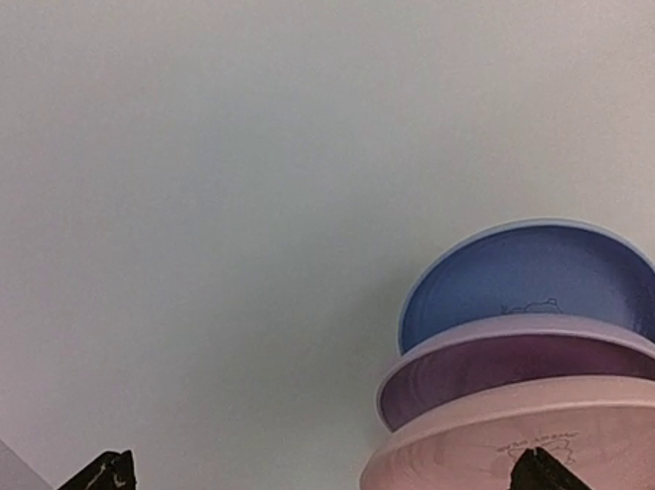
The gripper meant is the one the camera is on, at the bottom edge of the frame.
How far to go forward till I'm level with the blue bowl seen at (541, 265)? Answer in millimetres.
187 mm
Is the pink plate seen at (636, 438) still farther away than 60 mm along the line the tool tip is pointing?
yes
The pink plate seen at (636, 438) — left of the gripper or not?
no
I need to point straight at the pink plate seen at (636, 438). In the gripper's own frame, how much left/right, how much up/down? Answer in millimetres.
161 mm to the right, 95 mm down
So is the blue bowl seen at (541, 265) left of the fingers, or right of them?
right
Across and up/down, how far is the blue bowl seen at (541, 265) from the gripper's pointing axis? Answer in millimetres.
135 mm to the right, 53 mm down
